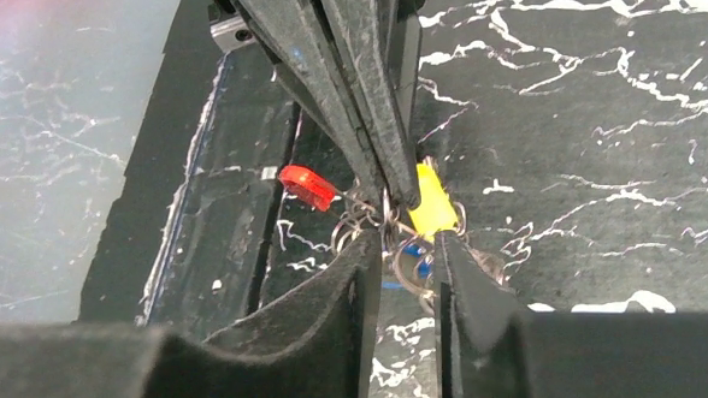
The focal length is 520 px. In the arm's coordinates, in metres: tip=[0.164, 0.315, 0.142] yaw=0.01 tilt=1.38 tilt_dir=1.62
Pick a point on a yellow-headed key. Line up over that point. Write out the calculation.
Yellow-headed key: at (443, 215)
Going straight down, the gripper lands at: (474, 332)
Error right in the image ≈ 0.008 m (as if seen from straight overhead; perspective puts the point's pixel left of the landing spot)
Error up in the image ≈ 0.013 m
Image right, in the arm's axes = (cos(yaw), sin(yaw)) = (cos(0.01), sin(0.01)) = (1.000, 0.010)
Image up, in the arm's axes = (-sin(yaw), cos(yaw)) = (-0.010, 1.000)
Move = error right × image right + error up × image up = 0.008 × (1.000, 0.010) + 0.013 × (-0.010, 1.000) = (0.008, 0.013) m
Target = tip + move = (0.164, 0.315) + (0.008, 0.013) = (0.172, 0.328) m
Length of the move = √(0.008² + 0.013²) = 0.015 m
Lined up to begin with (within 0.02 m)? 0.015 < 0.02, so yes
